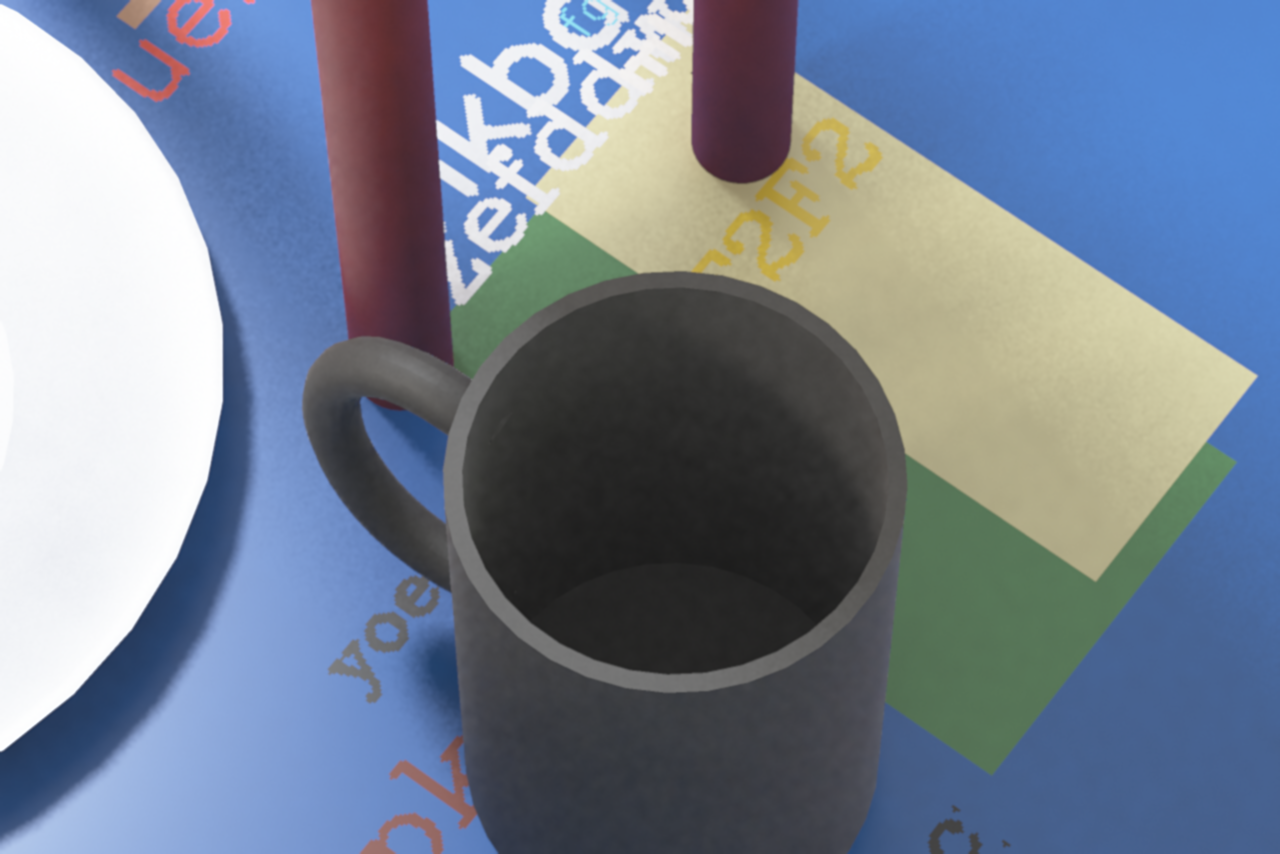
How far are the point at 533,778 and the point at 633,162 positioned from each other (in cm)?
15.7

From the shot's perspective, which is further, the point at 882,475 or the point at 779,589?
the point at 779,589

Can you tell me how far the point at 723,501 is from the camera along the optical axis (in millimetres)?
948

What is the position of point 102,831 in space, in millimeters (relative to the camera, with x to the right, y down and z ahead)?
(-95, 71, 957)

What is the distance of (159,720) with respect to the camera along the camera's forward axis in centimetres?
96.6

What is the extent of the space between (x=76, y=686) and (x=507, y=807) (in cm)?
8.2

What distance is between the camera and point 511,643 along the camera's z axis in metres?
0.855

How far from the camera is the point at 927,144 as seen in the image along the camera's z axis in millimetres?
1016

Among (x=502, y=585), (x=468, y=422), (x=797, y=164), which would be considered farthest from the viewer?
(x=797, y=164)

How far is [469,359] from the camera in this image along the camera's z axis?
0.997 metres

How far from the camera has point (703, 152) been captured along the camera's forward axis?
1.008m

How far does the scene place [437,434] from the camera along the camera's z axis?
99.0cm

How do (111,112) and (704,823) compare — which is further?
(111,112)

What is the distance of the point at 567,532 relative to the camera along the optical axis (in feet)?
3.114

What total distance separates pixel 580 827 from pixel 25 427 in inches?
5.66

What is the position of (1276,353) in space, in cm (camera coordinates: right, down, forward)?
(11.7, -1.3, 99.7)

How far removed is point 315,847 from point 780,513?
0.101 metres
